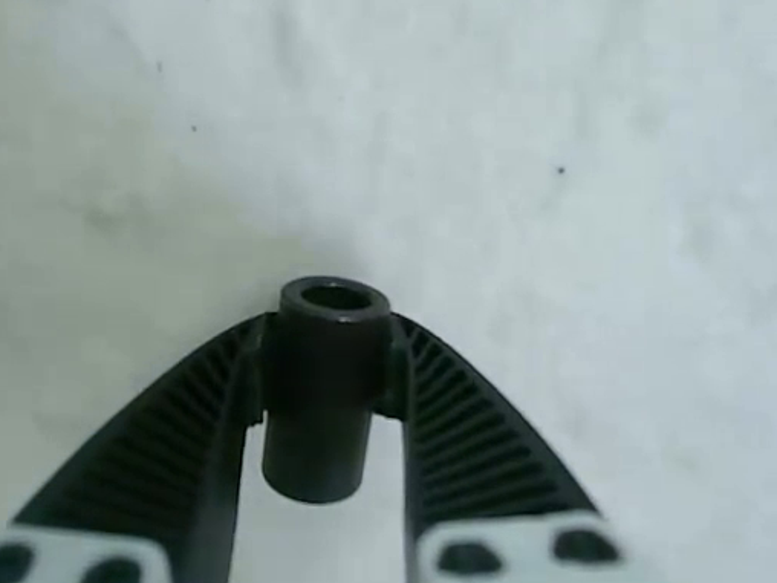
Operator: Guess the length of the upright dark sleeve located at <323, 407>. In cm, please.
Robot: 3.8 cm
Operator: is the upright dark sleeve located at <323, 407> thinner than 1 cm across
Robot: No
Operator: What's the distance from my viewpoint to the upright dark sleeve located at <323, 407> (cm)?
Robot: 11.4 cm
